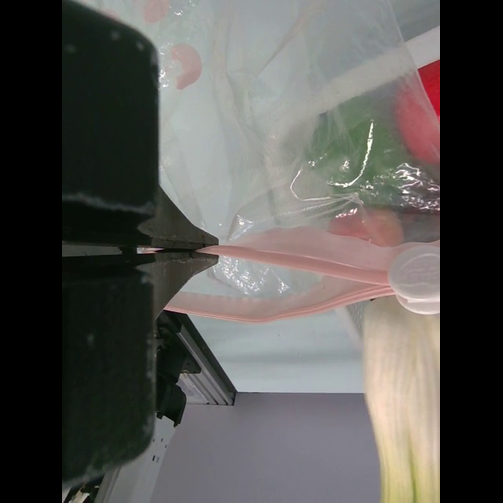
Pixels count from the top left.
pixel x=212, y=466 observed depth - 779 millimeters
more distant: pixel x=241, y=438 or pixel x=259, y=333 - pixel x=241, y=438
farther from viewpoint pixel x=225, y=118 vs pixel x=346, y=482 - pixel x=346, y=482
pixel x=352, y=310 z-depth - 370 millimeters
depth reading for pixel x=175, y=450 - 828 millimeters
